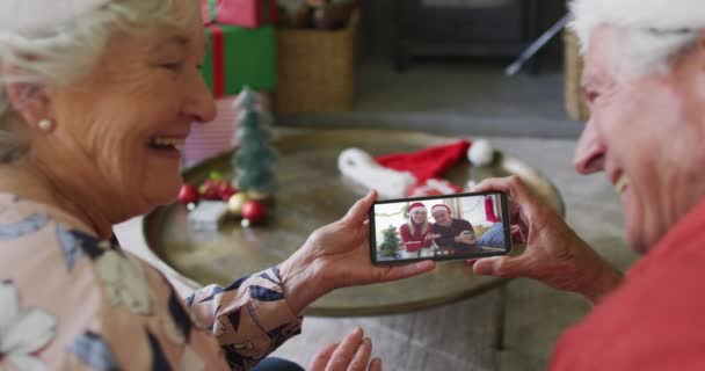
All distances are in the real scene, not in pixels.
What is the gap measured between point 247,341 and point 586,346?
2.16 ft

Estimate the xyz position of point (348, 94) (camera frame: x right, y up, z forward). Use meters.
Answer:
(-0.02, 0.41, 3.37)

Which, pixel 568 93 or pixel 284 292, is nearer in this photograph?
pixel 284 292

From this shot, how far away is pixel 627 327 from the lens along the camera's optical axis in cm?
61

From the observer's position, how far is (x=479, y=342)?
1.92 meters

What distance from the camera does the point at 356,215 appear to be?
126 cm

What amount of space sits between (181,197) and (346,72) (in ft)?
4.80

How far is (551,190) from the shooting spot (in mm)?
2012

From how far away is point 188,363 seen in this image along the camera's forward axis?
77 centimetres

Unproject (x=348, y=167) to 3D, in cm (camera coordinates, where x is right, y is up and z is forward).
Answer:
(-1, 5, 216)

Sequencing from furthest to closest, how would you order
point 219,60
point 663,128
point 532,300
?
point 219,60, point 532,300, point 663,128

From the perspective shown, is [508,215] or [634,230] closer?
[634,230]

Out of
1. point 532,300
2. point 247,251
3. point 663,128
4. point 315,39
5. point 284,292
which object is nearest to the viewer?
point 663,128

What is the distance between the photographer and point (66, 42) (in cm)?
81

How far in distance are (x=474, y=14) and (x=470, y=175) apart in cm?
163

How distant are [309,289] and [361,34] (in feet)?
9.86

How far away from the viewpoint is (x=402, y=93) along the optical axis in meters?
3.60

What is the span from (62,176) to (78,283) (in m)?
0.26

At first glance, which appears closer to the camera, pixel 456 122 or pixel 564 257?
pixel 564 257

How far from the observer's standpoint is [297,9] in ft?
10.4

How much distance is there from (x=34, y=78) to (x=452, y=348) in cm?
134

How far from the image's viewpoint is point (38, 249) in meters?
0.73

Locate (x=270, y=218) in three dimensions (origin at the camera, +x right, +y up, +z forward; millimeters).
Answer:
(-211, -85, 1934)
